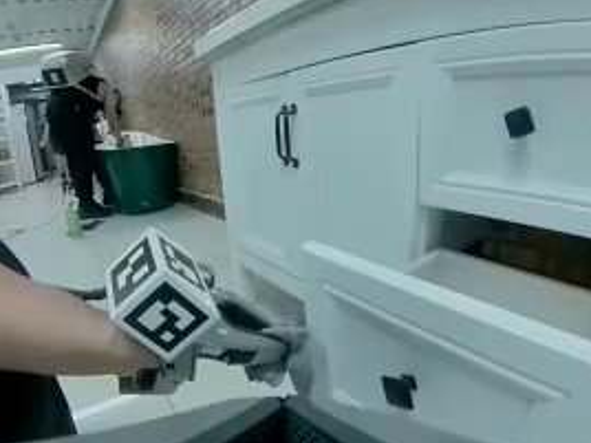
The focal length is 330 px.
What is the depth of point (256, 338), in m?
0.34
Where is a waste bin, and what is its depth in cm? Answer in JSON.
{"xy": [140, 168], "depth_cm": 244.5}
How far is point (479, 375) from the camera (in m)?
0.21
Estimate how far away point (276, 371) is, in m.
0.37
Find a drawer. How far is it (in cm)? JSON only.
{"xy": [541, 120], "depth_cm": 30.1}
